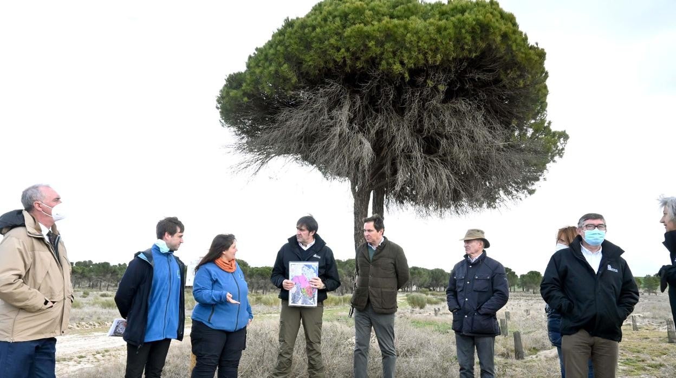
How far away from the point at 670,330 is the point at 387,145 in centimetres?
870

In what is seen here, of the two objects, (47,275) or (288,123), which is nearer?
(47,275)

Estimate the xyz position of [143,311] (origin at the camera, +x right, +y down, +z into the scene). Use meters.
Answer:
(-1.93, 1.21, 4.44)

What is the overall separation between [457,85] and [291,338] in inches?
291

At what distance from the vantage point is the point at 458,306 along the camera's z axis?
551 centimetres

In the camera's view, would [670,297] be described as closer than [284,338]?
Yes

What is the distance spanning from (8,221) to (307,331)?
3.42m

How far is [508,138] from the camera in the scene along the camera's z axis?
37.5 feet

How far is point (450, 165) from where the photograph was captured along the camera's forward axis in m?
11.0

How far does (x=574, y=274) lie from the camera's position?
14.6 ft

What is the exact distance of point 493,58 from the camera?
10109mm

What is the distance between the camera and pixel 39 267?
3838 millimetres

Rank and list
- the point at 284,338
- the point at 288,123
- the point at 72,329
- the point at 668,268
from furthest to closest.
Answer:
the point at 72,329 > the point at 288,123 > the point at 284,338 > the point at 668,268

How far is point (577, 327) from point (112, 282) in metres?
57.1

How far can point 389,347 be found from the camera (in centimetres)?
563

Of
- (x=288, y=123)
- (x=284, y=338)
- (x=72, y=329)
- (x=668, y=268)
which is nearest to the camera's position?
(x=668, y=268)

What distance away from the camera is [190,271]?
547 cm

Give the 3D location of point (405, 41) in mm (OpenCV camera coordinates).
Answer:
(1463, -3165, 9602)

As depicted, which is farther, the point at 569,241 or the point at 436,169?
the point at 436,169

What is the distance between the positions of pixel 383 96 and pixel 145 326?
298 inches

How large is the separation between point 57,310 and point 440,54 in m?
8.42

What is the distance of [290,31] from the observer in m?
10.5

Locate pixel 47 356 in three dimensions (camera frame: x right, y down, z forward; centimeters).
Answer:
(-252, 145, 387)
